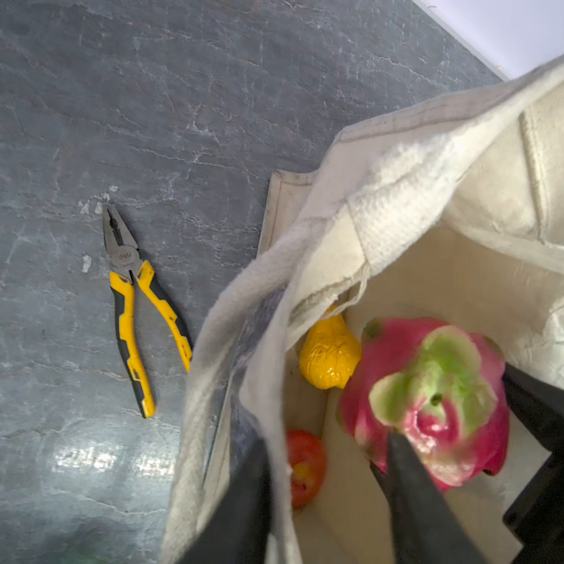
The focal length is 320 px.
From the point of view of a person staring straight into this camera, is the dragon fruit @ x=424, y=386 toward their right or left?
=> left
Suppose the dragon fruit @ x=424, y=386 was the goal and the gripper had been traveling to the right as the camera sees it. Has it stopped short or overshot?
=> stopped short
